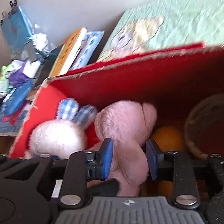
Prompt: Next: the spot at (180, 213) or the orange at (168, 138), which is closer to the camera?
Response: the spot at (180, 213)

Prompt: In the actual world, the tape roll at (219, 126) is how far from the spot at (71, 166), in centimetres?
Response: ~20.9 cm

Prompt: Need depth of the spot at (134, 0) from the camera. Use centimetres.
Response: ~56.6 cm

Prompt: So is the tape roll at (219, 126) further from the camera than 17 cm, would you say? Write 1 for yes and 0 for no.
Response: 1

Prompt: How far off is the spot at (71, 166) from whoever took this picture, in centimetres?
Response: ~8.3 cm

